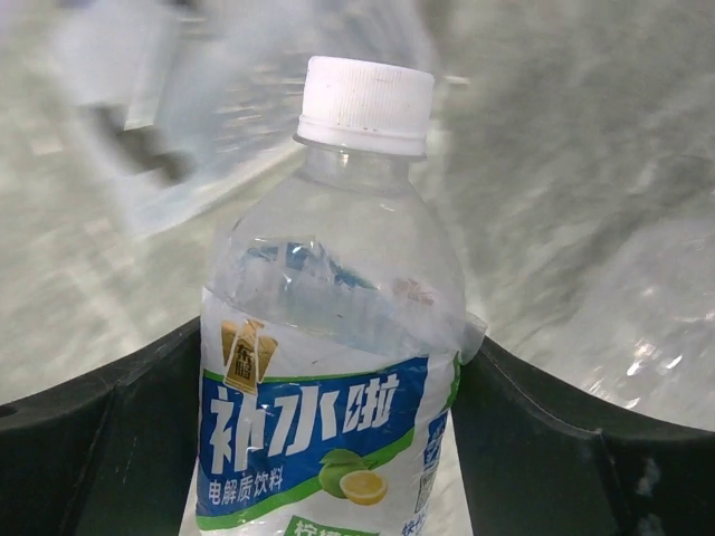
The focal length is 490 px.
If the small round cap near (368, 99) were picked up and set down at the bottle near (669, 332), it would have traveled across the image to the right.
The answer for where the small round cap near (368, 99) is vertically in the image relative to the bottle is up.
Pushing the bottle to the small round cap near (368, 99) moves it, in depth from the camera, closer
